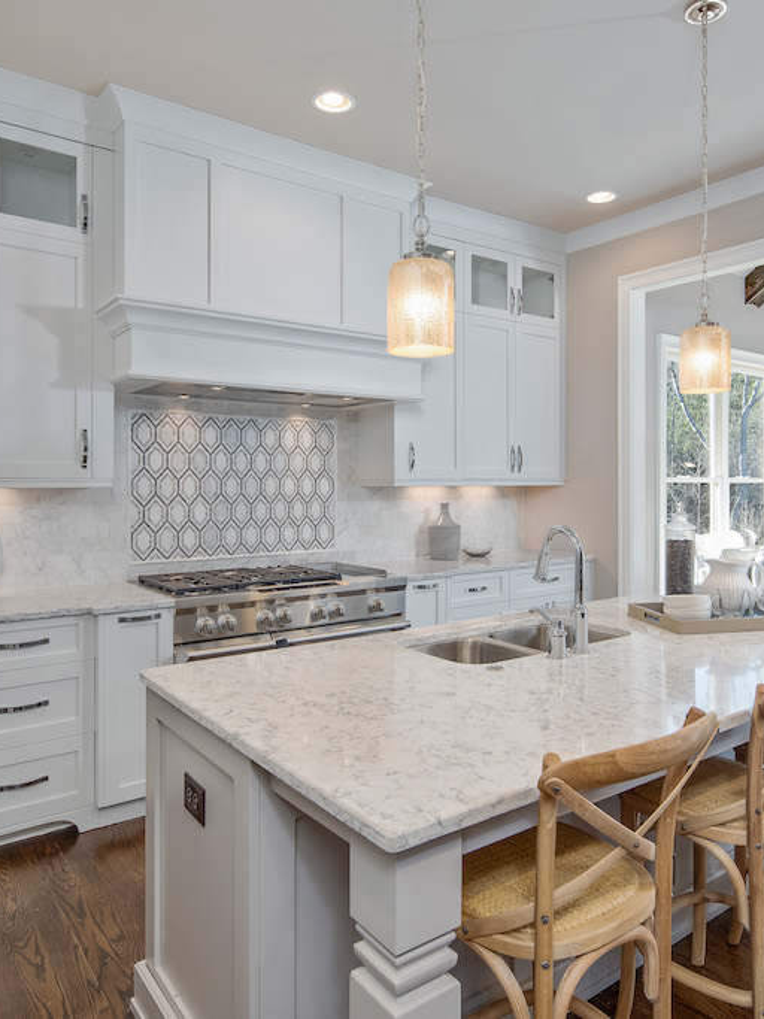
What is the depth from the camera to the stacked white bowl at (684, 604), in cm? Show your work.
Edge pixels: (662, 606), (711, 606)
Physical span across the view ≈ 15.7 cm
Span in the image = 711 − 662 = 49 px
Focal length ≈ 770 px
Distance = focal length × physical span / span in the image = 770 × 15.7 / 49 = 246.7 cm
